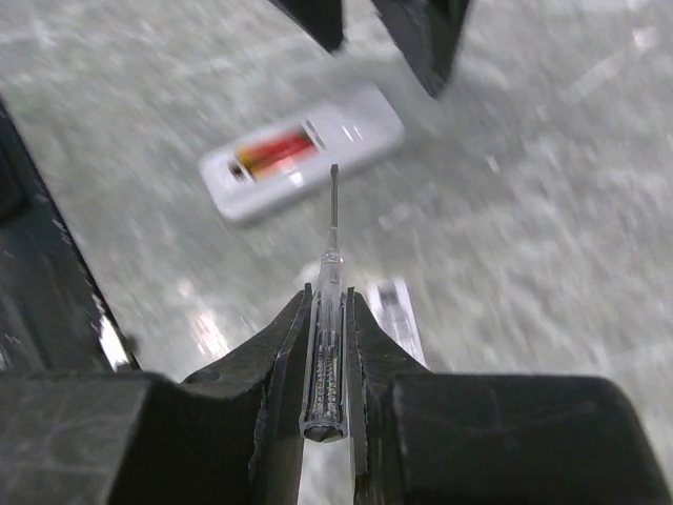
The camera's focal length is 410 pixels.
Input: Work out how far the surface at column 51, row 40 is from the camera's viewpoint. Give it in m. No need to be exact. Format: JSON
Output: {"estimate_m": 0.34}
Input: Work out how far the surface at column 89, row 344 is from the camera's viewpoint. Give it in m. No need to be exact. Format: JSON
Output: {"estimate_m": 0.25}
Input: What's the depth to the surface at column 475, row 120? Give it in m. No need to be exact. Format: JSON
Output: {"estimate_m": 0.29}
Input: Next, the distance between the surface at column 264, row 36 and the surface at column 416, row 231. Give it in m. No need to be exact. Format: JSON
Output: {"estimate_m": 0.20}
